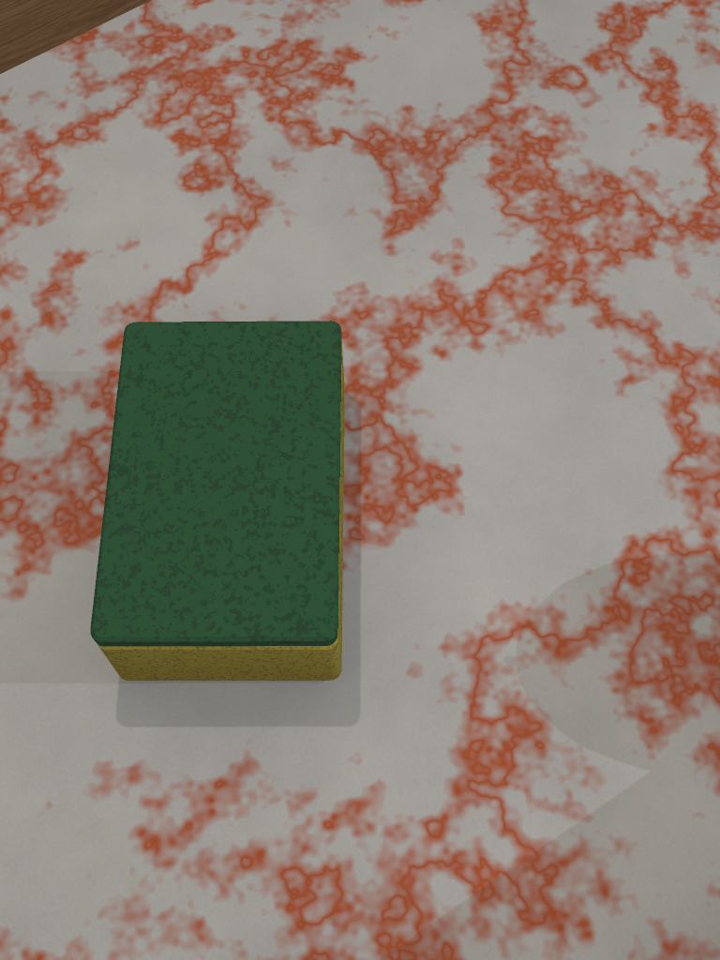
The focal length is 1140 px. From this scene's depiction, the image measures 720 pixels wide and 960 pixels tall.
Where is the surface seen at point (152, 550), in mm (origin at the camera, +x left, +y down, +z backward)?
(57, 19, -314)

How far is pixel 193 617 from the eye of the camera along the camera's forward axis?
1.001 feet

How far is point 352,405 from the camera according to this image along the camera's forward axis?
379mm

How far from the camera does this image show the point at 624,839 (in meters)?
0.316

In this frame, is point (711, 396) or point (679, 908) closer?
point (679, 908)

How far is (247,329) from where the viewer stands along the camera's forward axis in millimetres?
346

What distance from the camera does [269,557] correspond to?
1.025 ft

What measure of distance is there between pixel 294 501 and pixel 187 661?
0.054 metres

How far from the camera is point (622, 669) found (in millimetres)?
337

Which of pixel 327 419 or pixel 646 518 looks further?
pixel 646 518

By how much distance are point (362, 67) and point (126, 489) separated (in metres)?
0.216

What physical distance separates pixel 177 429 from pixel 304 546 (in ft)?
0.172

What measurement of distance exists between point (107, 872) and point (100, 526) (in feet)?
0.345

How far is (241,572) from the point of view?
0.311m

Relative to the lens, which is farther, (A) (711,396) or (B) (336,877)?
(A) (711,396)

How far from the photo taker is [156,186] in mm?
421

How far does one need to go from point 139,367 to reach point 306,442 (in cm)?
5.7

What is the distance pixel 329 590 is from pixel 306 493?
0.098 ft

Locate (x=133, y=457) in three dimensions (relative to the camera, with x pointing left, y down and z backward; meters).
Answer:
(0.065, -0.007, -0.327)

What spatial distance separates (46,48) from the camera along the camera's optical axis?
50.89 inches

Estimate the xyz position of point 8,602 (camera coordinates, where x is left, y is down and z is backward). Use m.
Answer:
(0.108, 0.038, -0.350)
